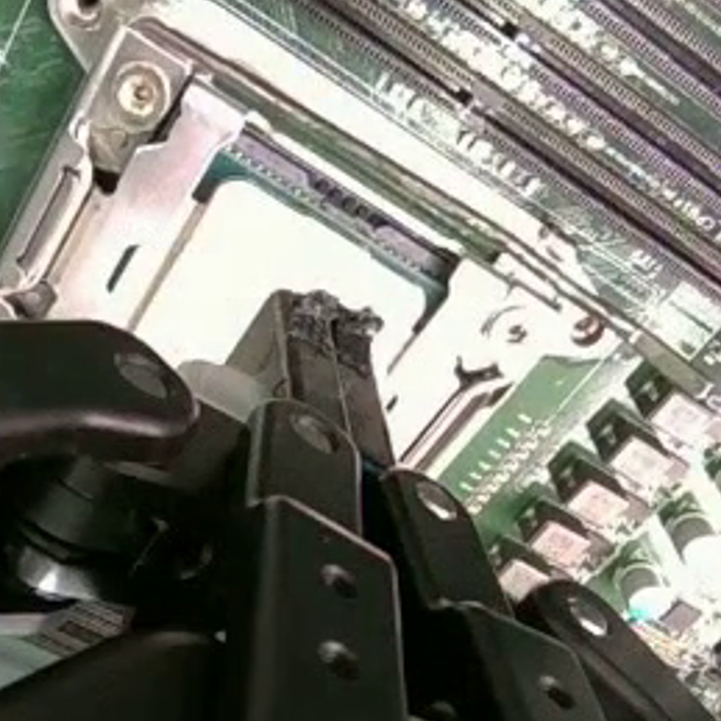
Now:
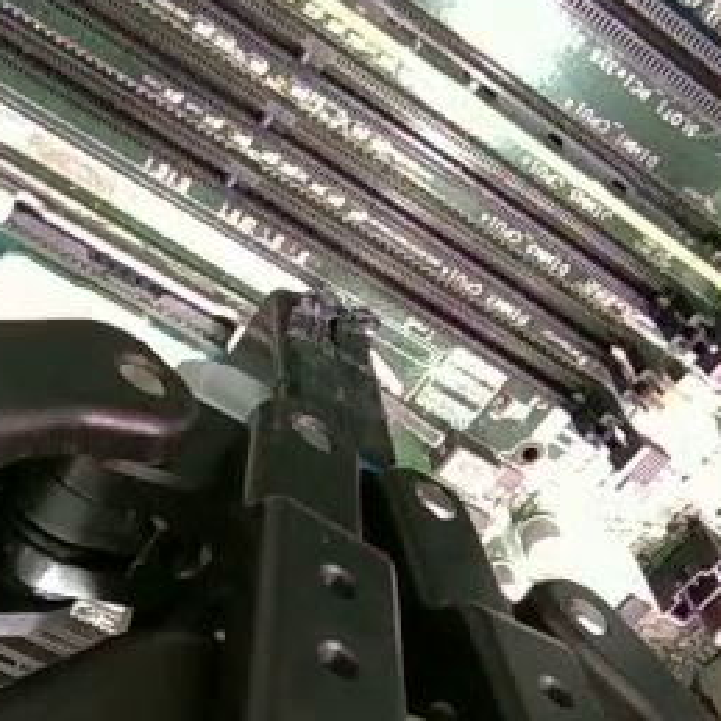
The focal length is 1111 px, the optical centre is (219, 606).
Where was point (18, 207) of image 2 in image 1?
[244, 128]
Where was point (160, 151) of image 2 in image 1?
[398, 70]
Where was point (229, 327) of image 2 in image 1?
[448, 260]
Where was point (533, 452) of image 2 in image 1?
out of view
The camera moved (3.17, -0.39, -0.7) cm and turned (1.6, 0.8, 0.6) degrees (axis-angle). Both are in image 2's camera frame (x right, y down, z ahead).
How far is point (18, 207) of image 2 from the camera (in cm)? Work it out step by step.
In image 1: (244, 128)
Lens distortion: small
Corrected for the turn = (244, 128) rotated by (-1.6, -0.8, -0.6) degrees = (223, 164)
Parallax in x = 223 - 18 = 205 px
Pixels from centre = 223 - 219 = 4 px
Depth = (focal length * move right - pixels from centre * move ahead) / parallax = (1111 * 3.17 - 4 * (-0.7)) / 205 = (3521.87 - (-2.8)) / 205 = 3524.67 / 205 = 17.2 cm
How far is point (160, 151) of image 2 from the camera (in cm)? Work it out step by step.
In image 1: (398, 70)
Lens distortion: small
Corrected for the turn = (398, 70) rotated by (-1.6, -0.8, -0.6) degrees = (375, 107)
Parallax in x = 375 - 160 = 215 px
Pixels from centre = 375 - 219 = 156 px
Depth = (focal length * move right - pixels from centre * move ahead) / parallax = (1111 * 3.17 - 156 * (-0.7)) / 215 = (3521.87 - (-109.2)) / 215 = 3631.07 / 215 = 16.9 cm
